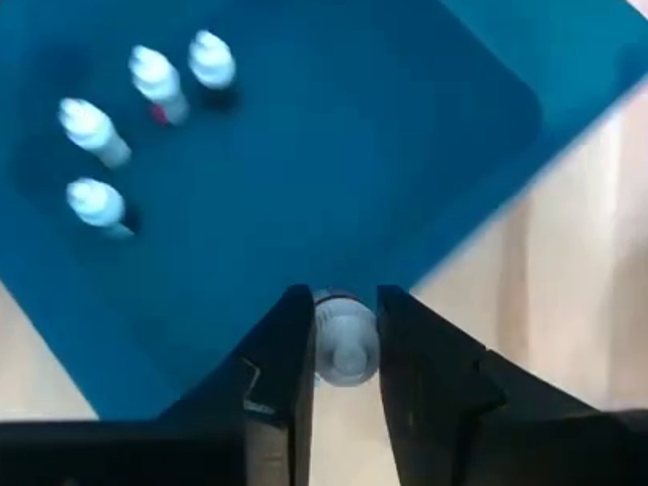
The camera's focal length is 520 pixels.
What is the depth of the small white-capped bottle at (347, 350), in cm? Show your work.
Actual size ≈ 1.8 cm
Opposite edges: (347, 292), (347, 386)
Size in pixels = 386 − 292 = 94 px
Distance = focal length × actual size / size in pixels = 520 × 1.8 / 94 = 10.0 cm
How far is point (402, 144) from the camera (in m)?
0.260
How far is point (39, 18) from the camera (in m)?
0.212
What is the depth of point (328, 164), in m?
0.256
